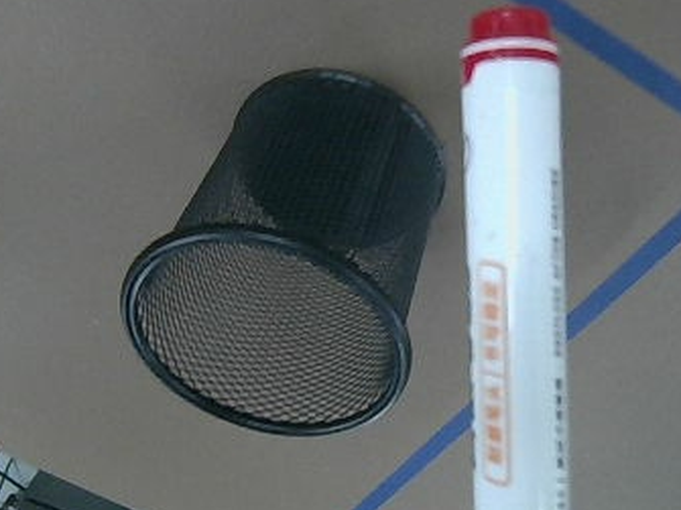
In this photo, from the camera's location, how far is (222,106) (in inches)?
14.91

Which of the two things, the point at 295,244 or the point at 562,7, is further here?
the point at 562,7

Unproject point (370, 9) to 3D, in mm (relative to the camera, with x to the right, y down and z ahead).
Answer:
(11, -85, 332)

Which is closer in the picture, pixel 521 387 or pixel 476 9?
pixel 521 387

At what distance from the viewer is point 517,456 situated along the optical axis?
0.128 meters

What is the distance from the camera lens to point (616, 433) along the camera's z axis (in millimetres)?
455

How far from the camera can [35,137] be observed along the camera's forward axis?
1.365ft

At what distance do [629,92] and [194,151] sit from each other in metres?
0.176

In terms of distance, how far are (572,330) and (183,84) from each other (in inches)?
7.64

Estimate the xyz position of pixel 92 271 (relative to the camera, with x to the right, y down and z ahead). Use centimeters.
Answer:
(-11.7, 0.8, 46.8)

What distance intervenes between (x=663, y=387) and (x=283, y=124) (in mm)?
218

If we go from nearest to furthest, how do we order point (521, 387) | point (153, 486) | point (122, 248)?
point (521, 387) → point (122, 248) → point (153, 486)

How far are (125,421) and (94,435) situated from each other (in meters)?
0.030

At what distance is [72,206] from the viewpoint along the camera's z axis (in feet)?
1.443

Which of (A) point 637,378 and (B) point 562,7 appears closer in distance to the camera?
(B) point 562,7

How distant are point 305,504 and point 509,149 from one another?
0.473m

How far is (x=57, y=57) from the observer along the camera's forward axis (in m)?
0.383

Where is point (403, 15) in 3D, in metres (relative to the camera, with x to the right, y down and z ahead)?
(0.022, -0.083, 0.331)

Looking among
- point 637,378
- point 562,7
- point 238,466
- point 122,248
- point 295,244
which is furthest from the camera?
point 238,466

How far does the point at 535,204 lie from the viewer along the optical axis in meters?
0.128

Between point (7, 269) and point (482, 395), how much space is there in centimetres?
39.5

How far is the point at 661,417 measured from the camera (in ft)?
1.438

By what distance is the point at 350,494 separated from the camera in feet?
1.801
